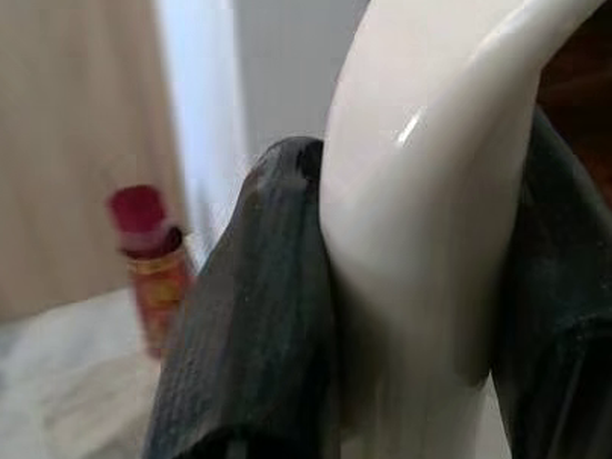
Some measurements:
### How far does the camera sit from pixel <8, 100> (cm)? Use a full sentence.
From where the picture was taken, pixel <8, 100> is about 93.6cm away.

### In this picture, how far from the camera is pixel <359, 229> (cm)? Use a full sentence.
Measured from the camera, pixel <359, 229> is 6.1cm away.

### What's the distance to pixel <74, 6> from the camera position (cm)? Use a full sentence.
Pixel <74, 6> has a depth from the camera of 89.4cm.

